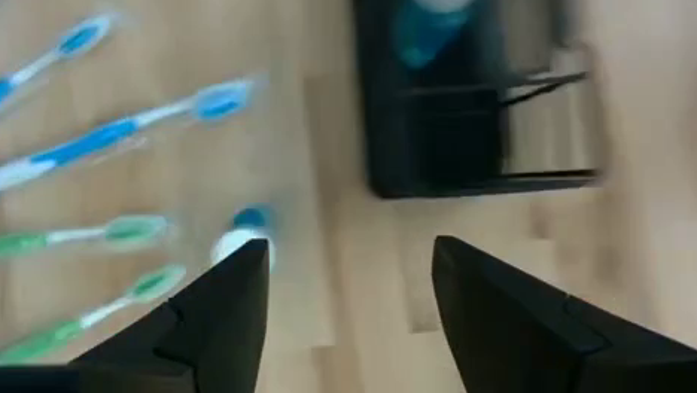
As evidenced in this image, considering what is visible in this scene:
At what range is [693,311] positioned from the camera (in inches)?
11.99

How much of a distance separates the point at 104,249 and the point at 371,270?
0.15 m

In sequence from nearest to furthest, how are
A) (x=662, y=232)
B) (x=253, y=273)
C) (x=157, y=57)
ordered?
(x=253, y=273), (x=157, y=57), (x=662, y=232)

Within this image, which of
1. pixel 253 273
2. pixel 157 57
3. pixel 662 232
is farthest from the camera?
pixel 662 232

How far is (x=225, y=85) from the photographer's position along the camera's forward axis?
0.881ft

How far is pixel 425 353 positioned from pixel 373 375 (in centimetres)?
3.3

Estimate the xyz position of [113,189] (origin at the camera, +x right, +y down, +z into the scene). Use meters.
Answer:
(-0.133, -0.004, 0.266)

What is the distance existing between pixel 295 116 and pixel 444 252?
189mm

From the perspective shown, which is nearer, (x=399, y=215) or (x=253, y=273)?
(x=253, y=273)

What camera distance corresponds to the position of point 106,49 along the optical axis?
0.26 metres

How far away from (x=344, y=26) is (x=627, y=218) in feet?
0.66

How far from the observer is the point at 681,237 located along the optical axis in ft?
0.99

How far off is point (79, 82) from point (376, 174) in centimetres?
17.6

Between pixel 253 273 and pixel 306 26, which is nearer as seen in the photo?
pixel 253 273

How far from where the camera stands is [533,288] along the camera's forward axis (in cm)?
8.3

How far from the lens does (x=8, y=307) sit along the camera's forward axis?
0.26 m

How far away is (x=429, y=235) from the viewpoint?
28.5 centimetres

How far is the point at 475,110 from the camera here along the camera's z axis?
27.2 centimetres

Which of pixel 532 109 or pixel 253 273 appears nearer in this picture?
pixel 253 273

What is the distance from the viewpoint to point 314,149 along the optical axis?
27.7 centimetres

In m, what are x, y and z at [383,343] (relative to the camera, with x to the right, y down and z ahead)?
(0.020, 0.085, 0.286)

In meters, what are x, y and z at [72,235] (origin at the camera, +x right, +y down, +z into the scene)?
(-0.157, 0.022, 0.264)

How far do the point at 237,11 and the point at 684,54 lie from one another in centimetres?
26.3
